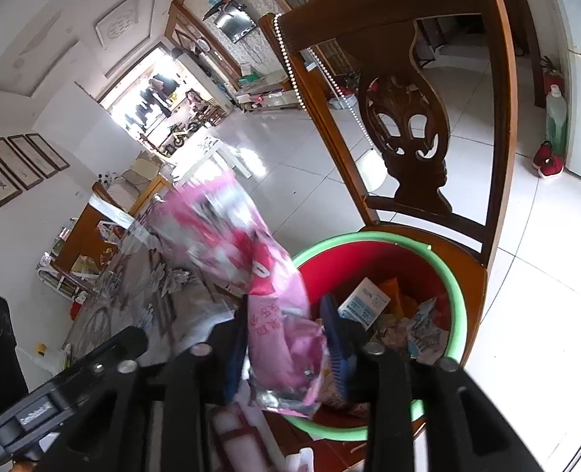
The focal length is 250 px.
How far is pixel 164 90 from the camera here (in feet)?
12.776

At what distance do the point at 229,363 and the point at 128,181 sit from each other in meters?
3.599

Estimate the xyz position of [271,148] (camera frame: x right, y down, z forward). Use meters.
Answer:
(-0.176, -0.831, 2.278)

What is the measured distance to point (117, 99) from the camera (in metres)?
3.408

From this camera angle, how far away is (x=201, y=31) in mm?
2683

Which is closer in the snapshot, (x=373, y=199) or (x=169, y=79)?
(x=373, y=199)

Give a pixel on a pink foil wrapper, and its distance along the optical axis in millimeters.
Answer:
(265, 292), 105 millimeters

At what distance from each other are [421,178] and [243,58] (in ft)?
11.867

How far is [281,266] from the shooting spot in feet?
0.372

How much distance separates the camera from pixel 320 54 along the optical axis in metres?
1.861

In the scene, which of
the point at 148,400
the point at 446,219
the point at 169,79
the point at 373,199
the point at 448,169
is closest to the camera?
the point at 148,400

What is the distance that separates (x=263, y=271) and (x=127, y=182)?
3.546 m

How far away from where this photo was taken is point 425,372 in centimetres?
6.8

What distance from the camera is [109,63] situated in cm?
255.8

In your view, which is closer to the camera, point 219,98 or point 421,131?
point 421,131

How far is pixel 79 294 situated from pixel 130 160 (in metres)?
2.839

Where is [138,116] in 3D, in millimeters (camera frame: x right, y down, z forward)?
(-2925, -2323, 3811)

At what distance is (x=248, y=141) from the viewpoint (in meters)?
2.761
